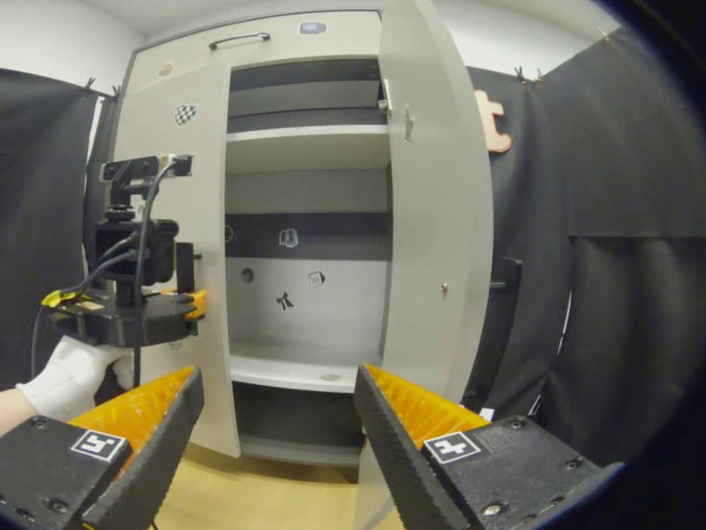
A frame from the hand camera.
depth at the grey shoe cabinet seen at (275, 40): 377 millimeters
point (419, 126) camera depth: 241 millimeters
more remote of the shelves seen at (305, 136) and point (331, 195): point (331, 195)
